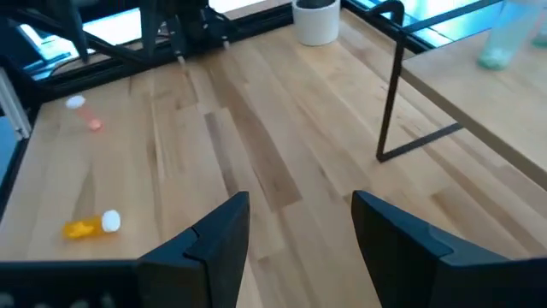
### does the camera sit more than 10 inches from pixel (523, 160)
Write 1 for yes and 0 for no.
0

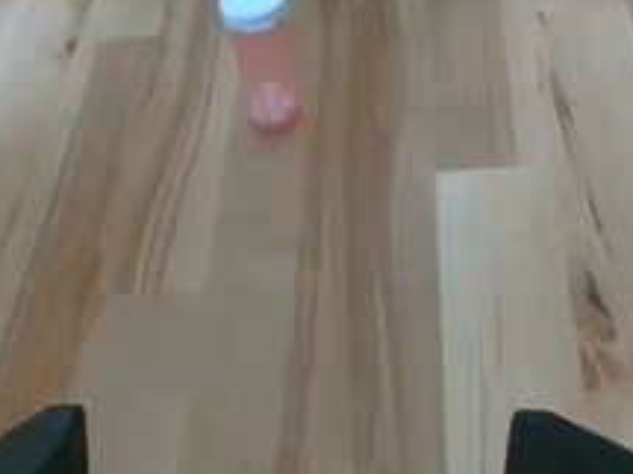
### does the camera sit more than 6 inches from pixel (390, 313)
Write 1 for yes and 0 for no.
1

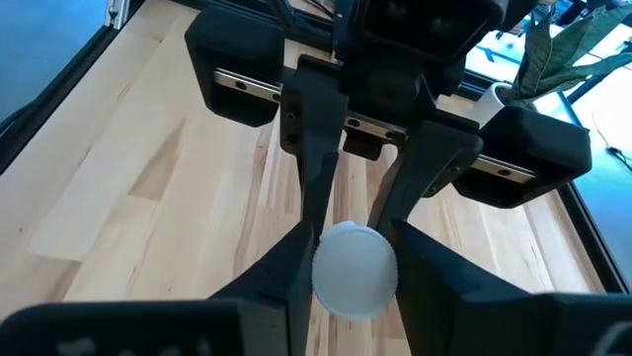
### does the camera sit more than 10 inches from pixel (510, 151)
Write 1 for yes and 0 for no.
0

